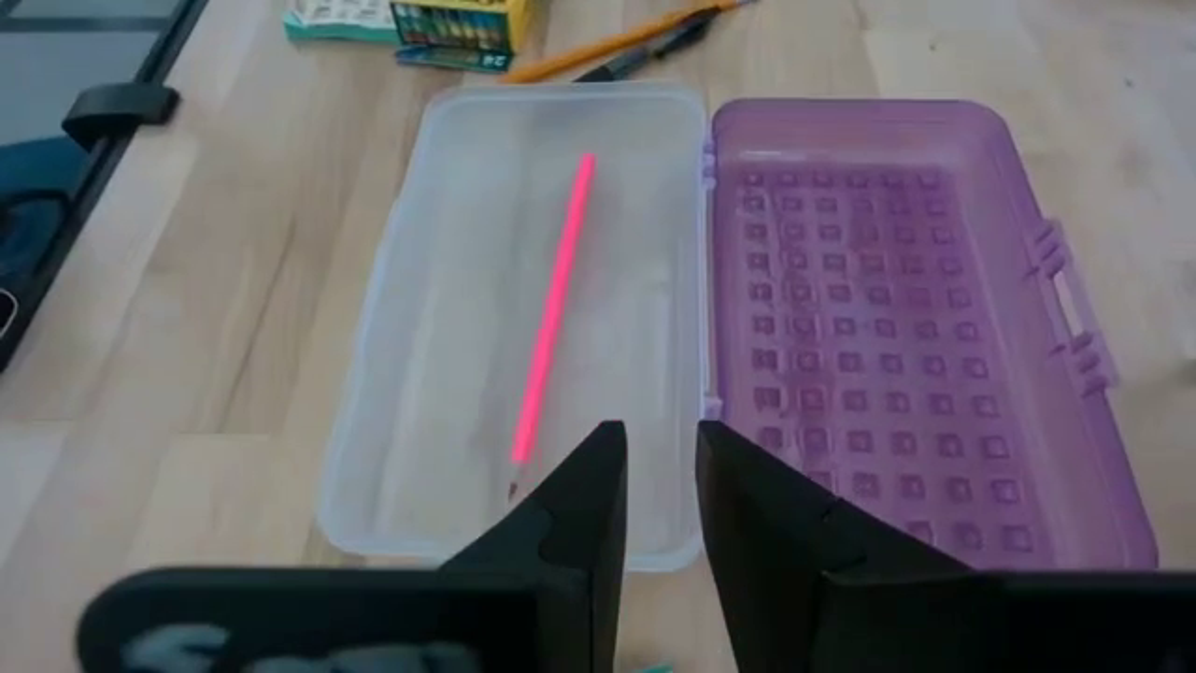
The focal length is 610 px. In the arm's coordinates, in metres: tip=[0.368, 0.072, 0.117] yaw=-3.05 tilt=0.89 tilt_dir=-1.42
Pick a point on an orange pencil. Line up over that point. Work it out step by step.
Orange pencil: at (654, 28)
Where the gripper would land: (654, 550)
Error right in the image ≈ 0.013 m
Error up in the image ≈ 0.302 m
Image right, in the arm's axes = (cos(yaw), sin(yaw)) = (cos(-3.05), sin(-3.05)) = (-0.996, -0.091)
Image up, in the arm's axes = (-sin(yaw), cos(yaw)) = (0.091, -0.996)
Move = error right × image right + error up × image up = 0.013 × (-0.996, -0.091) + 0.302 × (0.091, -0.996) = (0.015, -0.302) m
Goal = tip + move = (0.368, 0.072) + (0.015, -0.302) = (0.383, -0.230) m
Length of the move = √(0.015² + (-0.302)²) = 0.302 m
Lined up already (within 0.02 m)? 0.302 ≥ 0.02, so no
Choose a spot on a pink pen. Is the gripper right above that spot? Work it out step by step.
Pink pen: at (574, 215)
Where the gripper would land: (654, 550)
Error right in the image ≈ -0.033 m
Error up in the image ≈ 0.160 m
Image right, in the arm's axes = (cos(yaw), sin(yaw)) = (cos(-3.05), sin(-3.05)) = (-0.996, -0.091)
Image up, in the arm's axes = (-sin(yaw), cos(yaw)) = (0.091, -0.996)
Move = error right × image right + error up × image up = -0.033 × (-0.996, -0.091) + 0.160 × (0.091, -0.996) = (0.047, -0.156) m
Goal = tip + move = (0.368, 0.072) + (0.047, -0.156) = (0.415, -0.084) m
Length of the move = √(0.047² + (-0.156)²) = 0.163 m
Lined up (within 0.02 m)? 0.163 ≥ 0.02, so no
